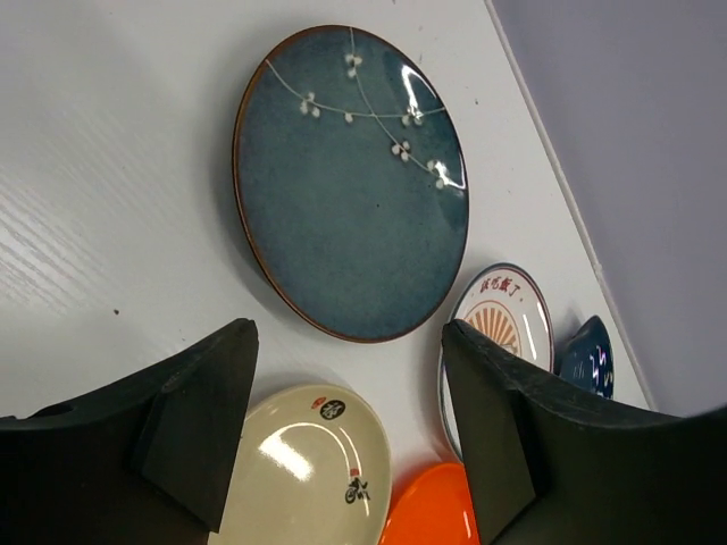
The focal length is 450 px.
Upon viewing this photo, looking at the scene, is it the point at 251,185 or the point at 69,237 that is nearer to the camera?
the point at 69,237

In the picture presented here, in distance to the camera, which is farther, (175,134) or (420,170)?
(420,170)

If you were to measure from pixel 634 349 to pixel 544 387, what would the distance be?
30.95 inches

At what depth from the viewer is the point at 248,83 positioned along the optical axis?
26.8 centimetres

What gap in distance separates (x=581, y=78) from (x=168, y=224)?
1.533 feet

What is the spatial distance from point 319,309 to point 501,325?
0.776 ft

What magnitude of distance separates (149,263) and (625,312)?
2.324 feet

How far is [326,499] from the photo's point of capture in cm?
29.6

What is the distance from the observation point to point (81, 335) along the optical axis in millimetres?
207

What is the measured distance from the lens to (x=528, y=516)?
0.243ft

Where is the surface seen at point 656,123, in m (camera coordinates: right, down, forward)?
(0.315, -0.170, 0.479)

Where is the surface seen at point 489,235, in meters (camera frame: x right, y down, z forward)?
(0.122, -0.043, 0.442)

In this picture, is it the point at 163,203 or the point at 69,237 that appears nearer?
the point at 69,237

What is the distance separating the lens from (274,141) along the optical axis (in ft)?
0.862

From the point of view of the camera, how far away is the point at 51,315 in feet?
0.654

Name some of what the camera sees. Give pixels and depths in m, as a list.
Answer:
- cream plate (308, 466): 0.286 m

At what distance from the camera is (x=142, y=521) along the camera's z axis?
0.248ft

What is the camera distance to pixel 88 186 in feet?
0.690
